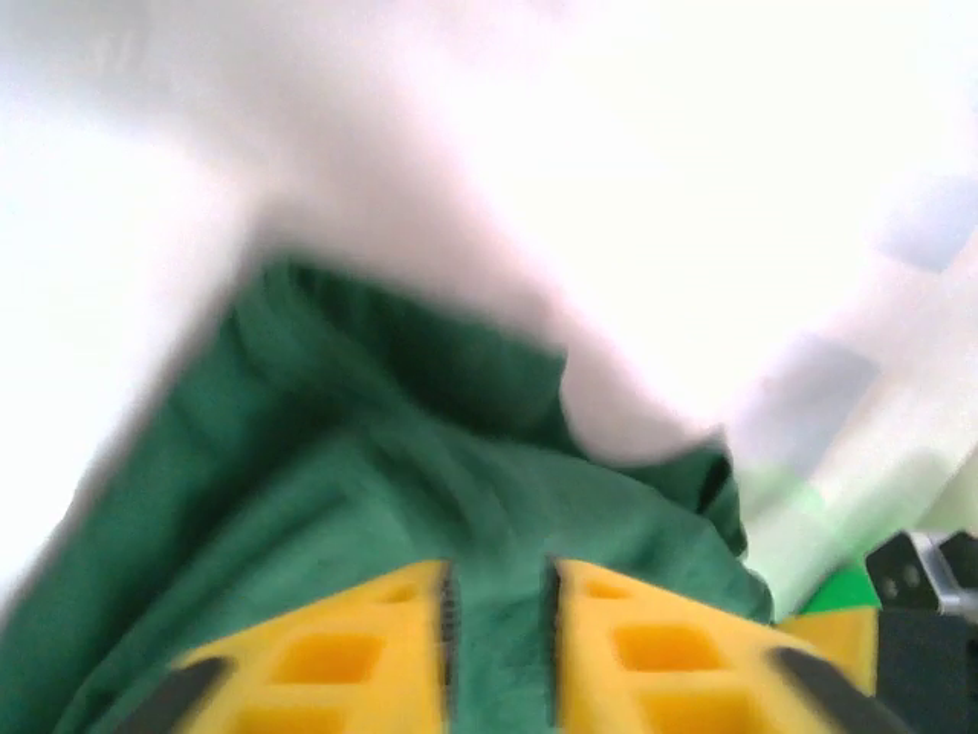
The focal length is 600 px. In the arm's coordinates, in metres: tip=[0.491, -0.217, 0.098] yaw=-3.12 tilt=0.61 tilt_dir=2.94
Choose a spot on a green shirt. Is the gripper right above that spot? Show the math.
Green shirt: at (398, 459)
Spot straight below the gripper: (319, 367)
Error right in the image ≈ 0.016 m
Error up in the image ≈ -0.034 m
Image right, in the arm's axes = (cos(yaw), sin(yaw)) = (cos(-3.12), sin(-3.12)) = (-1.000, -0.022)
Image up, in the arm's axes = (-sin(yaw), cos(yaw)) = (0.022, -1.000)
Move = error right * image right + error up * image up = 0.016 * (-1.000, -0.022) + (-0.034) * (0.022, -1.000) = (-0.017, 0.034) m
New position = tip + move = (0.491, -0.217) + (-0.017, 0.034) = (0.474, -0.183) m
Distance to move = sqrt((-0.017)^2 + 0.034^2) = 0.038 m
Lined up (within 0.02 m)? 0.038 >= 0.02, so no
